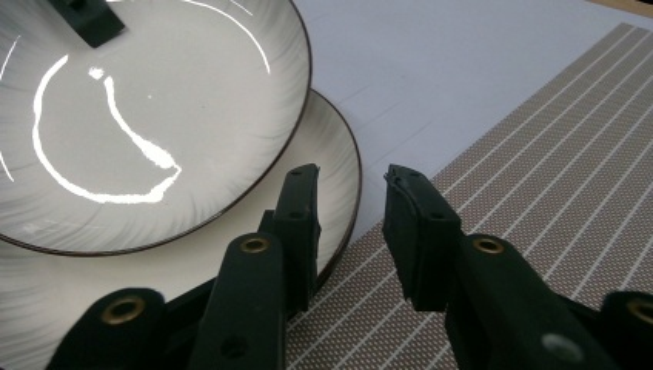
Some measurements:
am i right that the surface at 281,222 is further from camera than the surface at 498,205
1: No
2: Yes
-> 1
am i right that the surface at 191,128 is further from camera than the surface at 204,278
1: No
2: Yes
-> 2
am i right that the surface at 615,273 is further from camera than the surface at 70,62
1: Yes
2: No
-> 2
